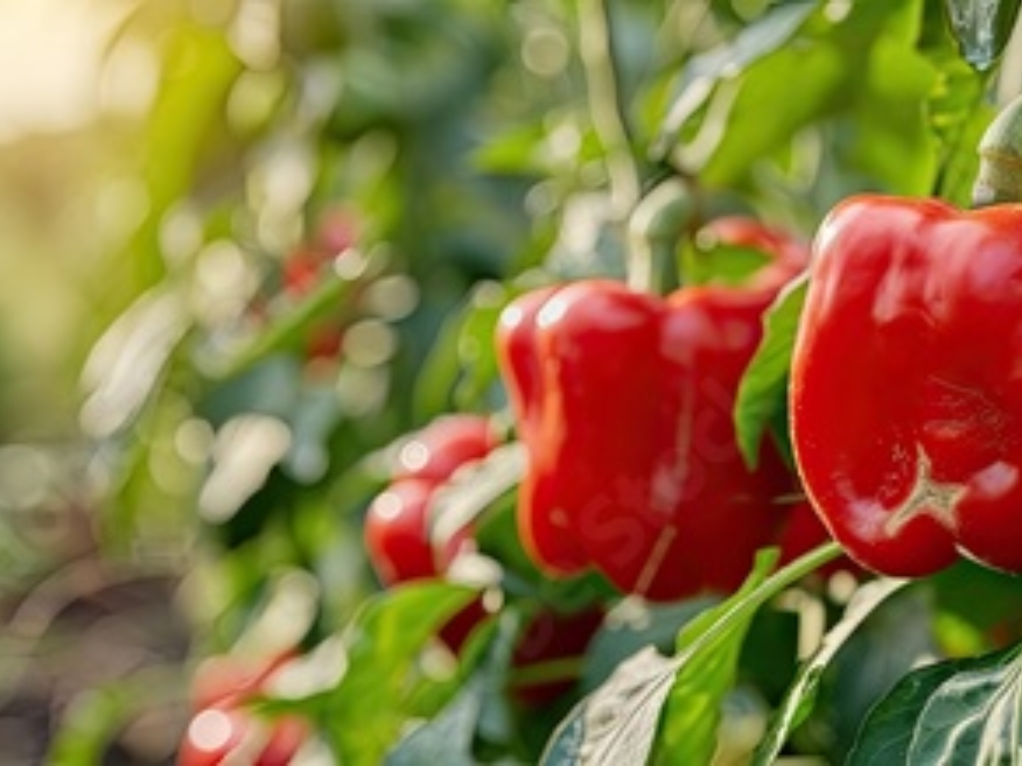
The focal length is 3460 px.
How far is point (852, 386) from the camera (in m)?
0.738
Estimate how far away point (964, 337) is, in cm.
72.1
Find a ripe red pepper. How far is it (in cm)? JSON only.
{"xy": [981, 376], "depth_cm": 72.2}
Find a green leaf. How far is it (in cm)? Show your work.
Location: (768, 372)
Opposite edges: (747, 463), (799, 278)
Span in the image = √((799 − 747)² + (463 − 278)²) = 192 px
True span ≈ 4.6 cm
Depth = focal length × true span ÷ span in the image = 3460 × 4.6 ÷ 192 = 82.9 cm
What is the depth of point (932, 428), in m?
0.731
